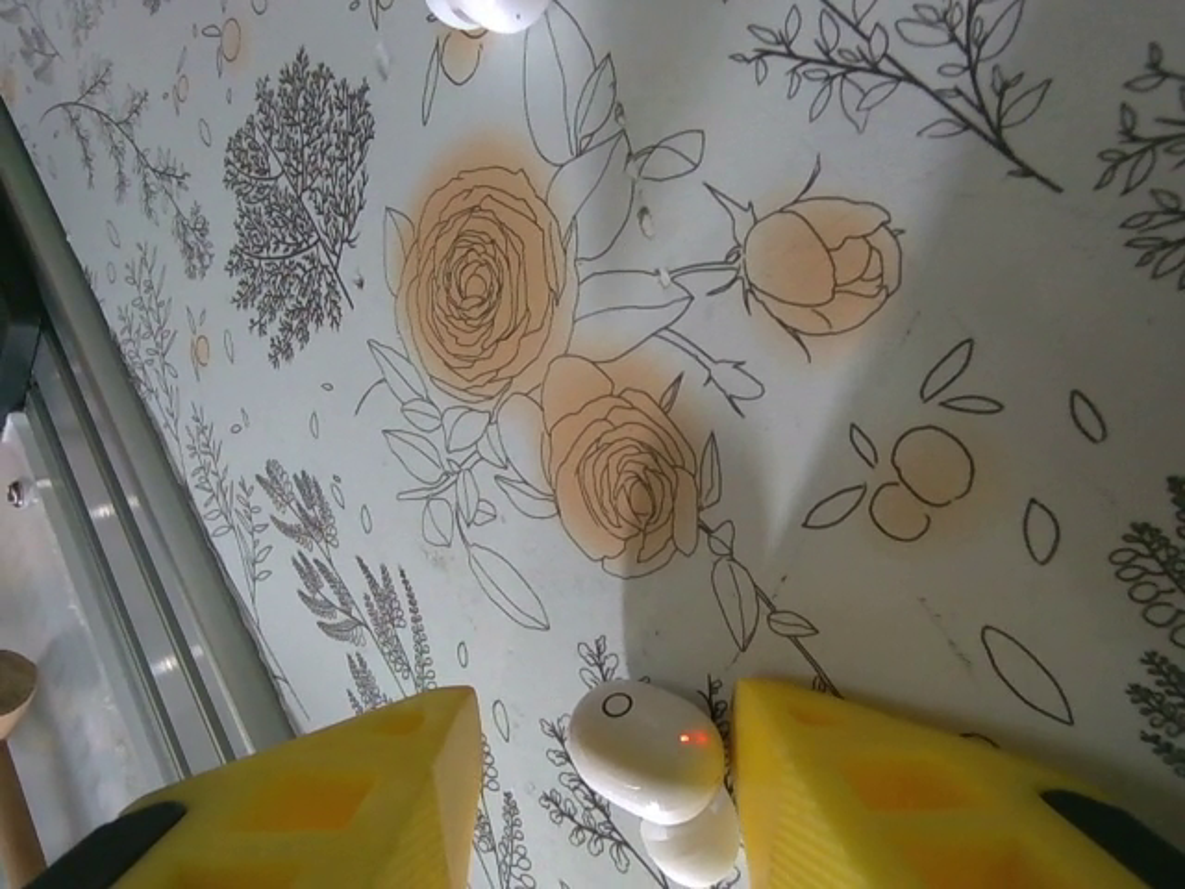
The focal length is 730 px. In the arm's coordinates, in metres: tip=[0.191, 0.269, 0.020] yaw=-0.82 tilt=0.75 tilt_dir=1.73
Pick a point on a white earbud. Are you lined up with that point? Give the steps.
White earbud: pixel (645, 758)
Where the gripper would land if lowered vertically: (620, 711)
Error right in the image: about 0.004 m
Error up in the image: about -0.006 m
Image right, in the arm's axes = (cos(yaw), sin(yaw)) = (cos(-0.82), sin(-0.82)) = (0.682, -0.731)
Image up, in the arm's axes = (-sin(yaw), cos(yaw)) = (0.731, 0.682)
Move = error right * image right + error up * image up = 0.004 * (0.682, -0.731) + (-0.006) * (0.731, 0.682) = (-0.002, -0.007) m
New position = tip + move = (0.191, 0.269) + (-0.002, -0.007) = (0.189, 0.262) m
Length of the move = sqrt((-0.002)^2 + (-0.007)^2) = 0.007 m
Lined up (within 0.02 m)? 0.007 < 0.02, so yes
